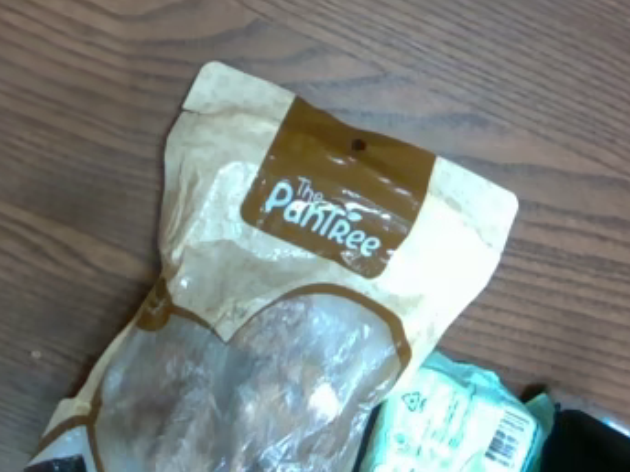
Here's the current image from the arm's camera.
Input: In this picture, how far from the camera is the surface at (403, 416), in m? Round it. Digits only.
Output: 0.28
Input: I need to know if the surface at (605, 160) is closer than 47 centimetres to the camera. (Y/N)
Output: Y
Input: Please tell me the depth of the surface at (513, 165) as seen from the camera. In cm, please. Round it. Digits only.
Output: 30
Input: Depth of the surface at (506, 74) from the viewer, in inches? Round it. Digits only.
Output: 12
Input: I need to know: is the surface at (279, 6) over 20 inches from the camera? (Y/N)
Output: N
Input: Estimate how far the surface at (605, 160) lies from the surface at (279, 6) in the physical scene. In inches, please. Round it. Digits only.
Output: 7
